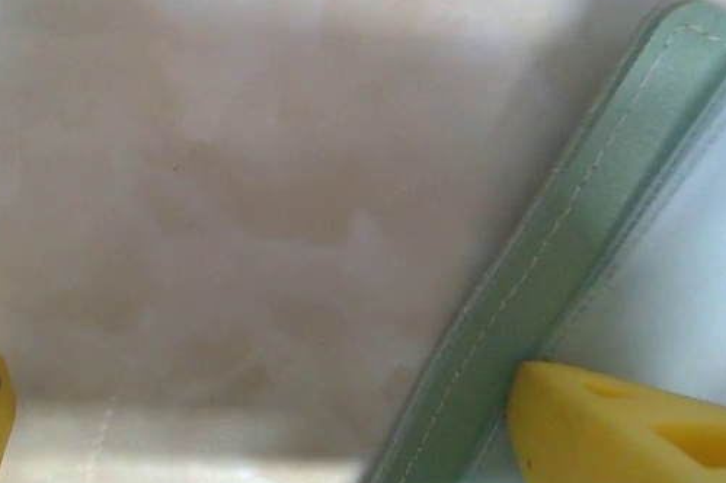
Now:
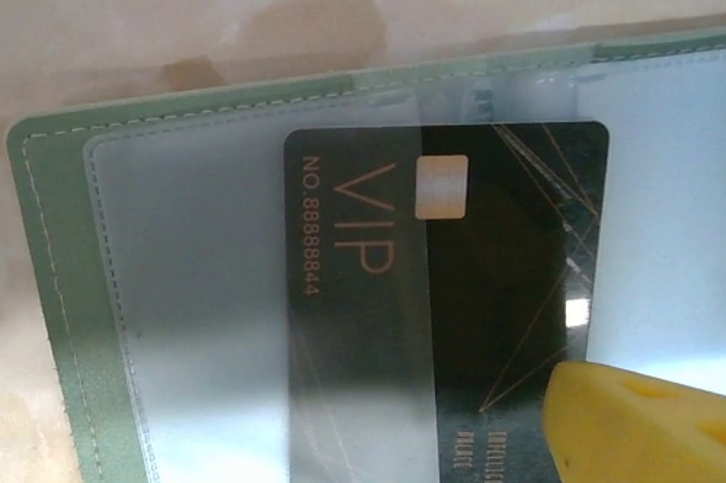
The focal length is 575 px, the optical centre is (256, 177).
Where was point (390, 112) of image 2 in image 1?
out of view
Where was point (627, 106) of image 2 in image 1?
out of view
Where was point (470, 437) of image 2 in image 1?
out of view
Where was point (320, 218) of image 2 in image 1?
out of view
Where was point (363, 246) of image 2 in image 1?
out of view
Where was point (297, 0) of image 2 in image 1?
out of view
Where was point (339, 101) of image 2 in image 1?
out of view
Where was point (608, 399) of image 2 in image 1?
on the gripper
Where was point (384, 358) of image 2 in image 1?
out of view
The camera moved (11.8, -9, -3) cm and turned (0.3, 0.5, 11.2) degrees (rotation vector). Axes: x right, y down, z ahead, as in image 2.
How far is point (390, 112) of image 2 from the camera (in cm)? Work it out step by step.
Match in image 1: out of view, so can't triangulate
Depth: about 9.6 cm
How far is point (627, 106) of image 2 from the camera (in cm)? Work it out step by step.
Match in image 1: out of view, so can't triangulate
Depth: about 9.7 cm
